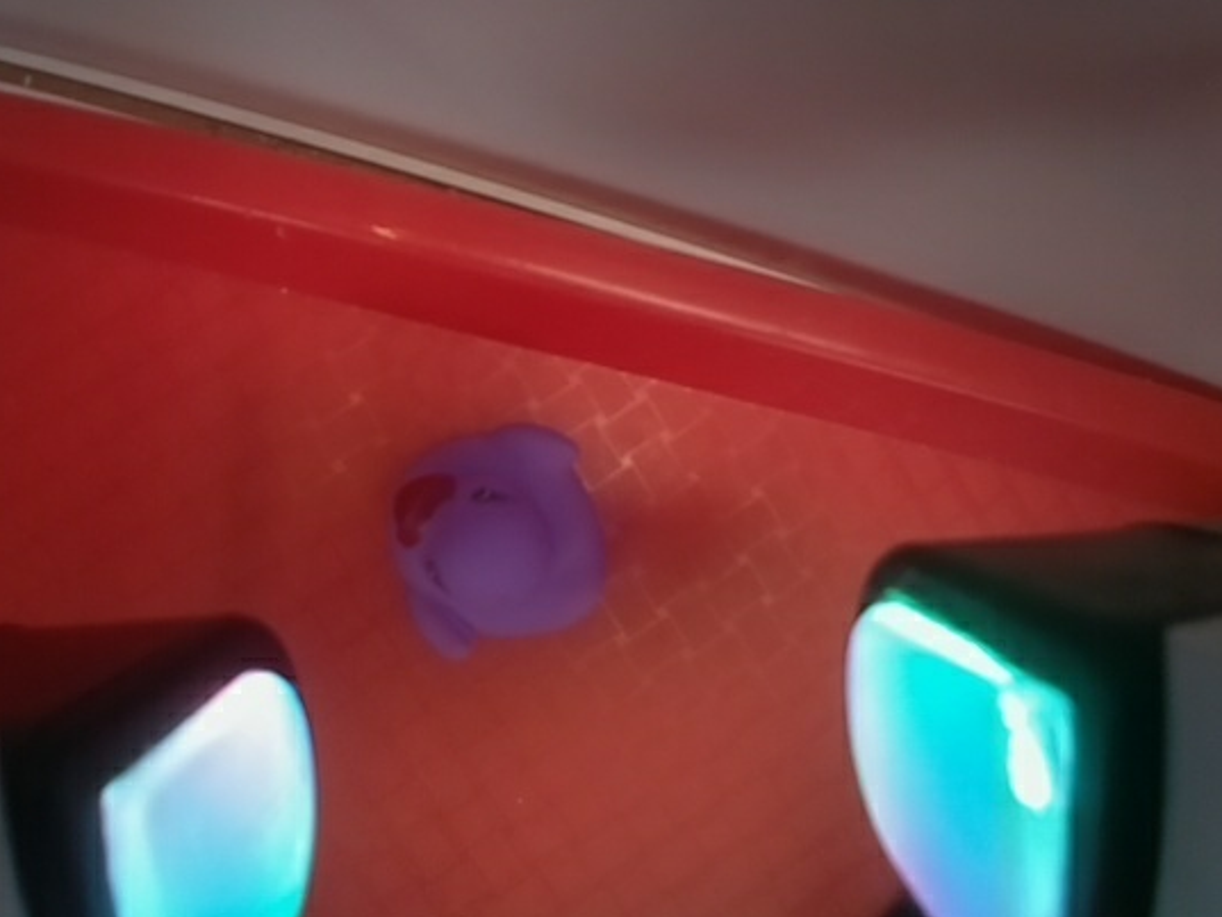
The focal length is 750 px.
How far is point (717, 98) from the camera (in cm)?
15.8
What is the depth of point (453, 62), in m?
0.155
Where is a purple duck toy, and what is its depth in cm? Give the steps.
Position in the image: (497, 535)
Endpoints: (471, 435), (524, 635)
Span in pixels = sqrt((524 - 471)^2 + (635 - 435)^2) = 207 px
Physical span: about 4.1 cm
Distance from the camera = focal length * physical span / span in pixels = 750 * 4.1 / 207 = 14.9 cm
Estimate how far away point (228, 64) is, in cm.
15.2
